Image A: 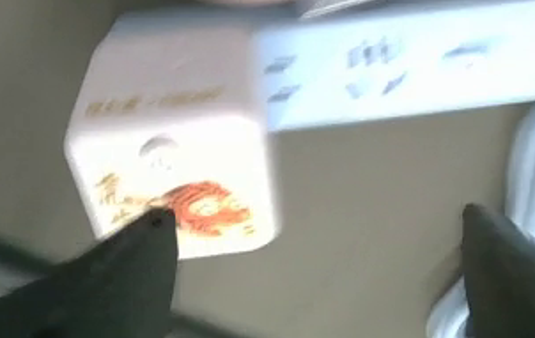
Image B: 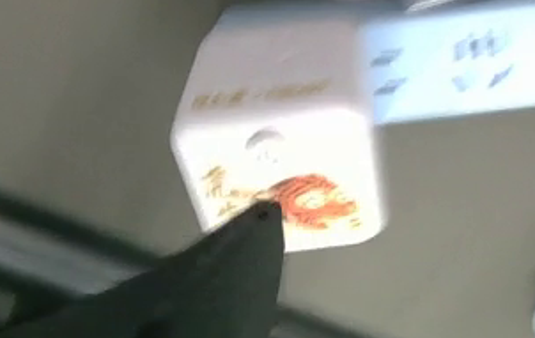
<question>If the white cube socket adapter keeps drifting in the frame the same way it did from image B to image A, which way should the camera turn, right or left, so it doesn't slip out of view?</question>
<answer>Left.</answer>
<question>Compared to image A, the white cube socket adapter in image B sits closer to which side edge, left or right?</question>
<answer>Right.</answer>
